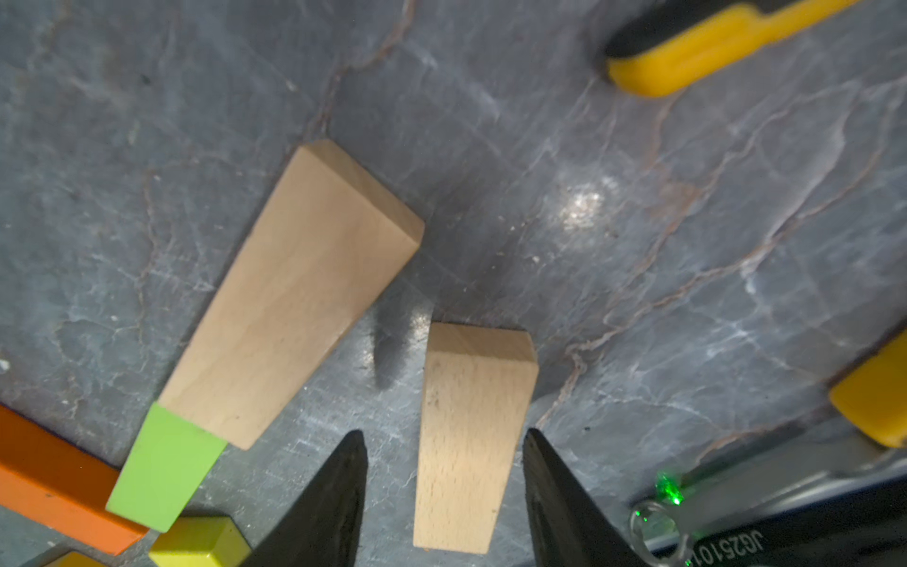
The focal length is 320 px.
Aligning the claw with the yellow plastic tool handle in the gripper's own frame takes 3.9 centimetres right and 9.3 centimetres up.
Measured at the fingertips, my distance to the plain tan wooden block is 1.0 centimetres.
